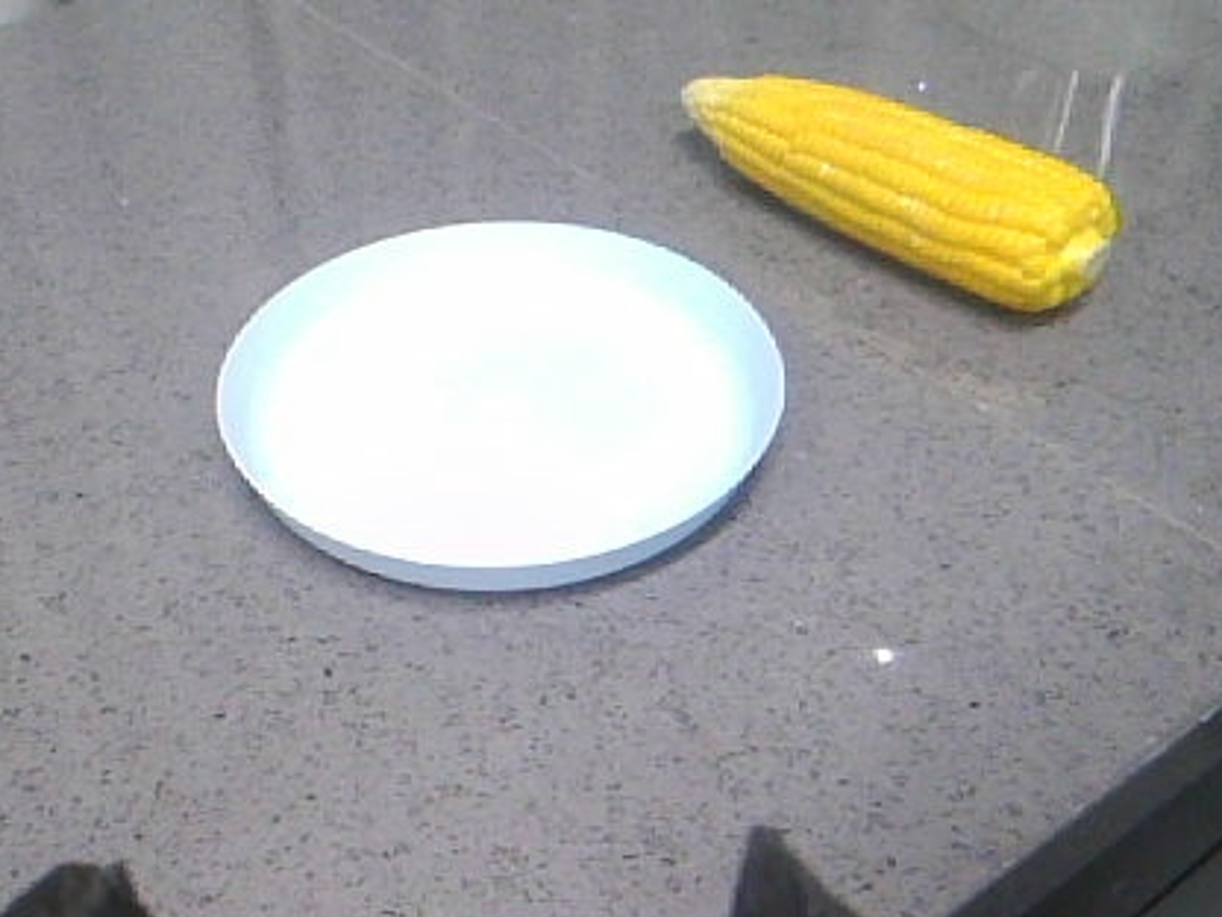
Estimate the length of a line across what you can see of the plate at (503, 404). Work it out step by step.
Actual size ≈ 17.8 cm
Edge pixels: (218, 407), (779, 407)
Size in pixels = 779 − 218 = 561 px
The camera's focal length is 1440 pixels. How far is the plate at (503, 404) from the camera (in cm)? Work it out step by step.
Depth = focal length × actual size ÷ size in pixels = 1440 × 17.8 ÷ 561 = 45.7 cm
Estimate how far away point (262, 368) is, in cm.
48.9
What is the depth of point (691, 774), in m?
0.376
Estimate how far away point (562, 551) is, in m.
0.430
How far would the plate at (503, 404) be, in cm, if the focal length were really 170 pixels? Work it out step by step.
Depth = focal length × actual size ÷ size in pixels = 170 × 17.8 ÷ 561 = 5.4 cm
